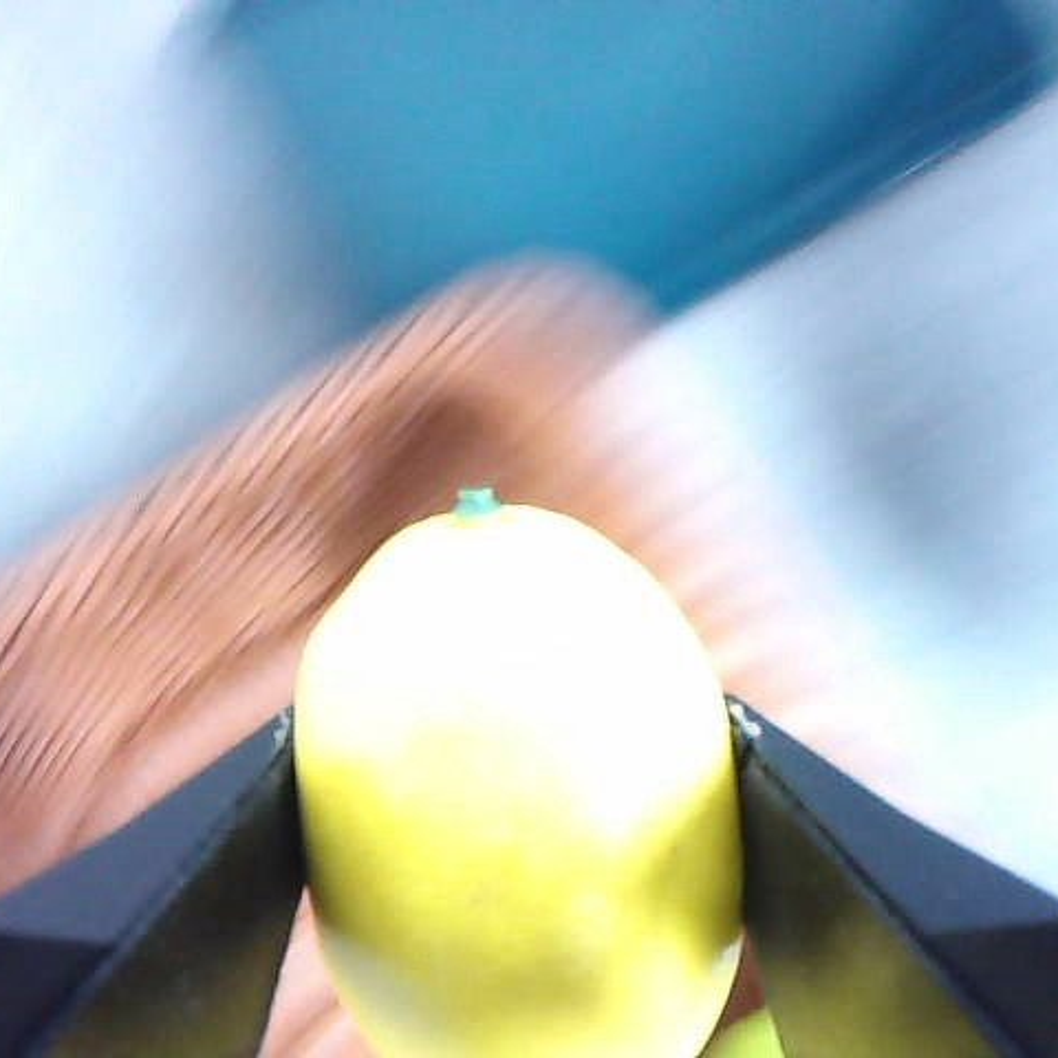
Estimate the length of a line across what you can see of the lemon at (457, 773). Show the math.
Physical size ≈ 4.8 cm
Edge pixels: (298, 773), (732, 773)
Size in the image = 732 − 298 = 434 px
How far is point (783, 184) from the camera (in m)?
0.316
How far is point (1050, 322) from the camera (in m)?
0.320
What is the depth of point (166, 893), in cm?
8.7
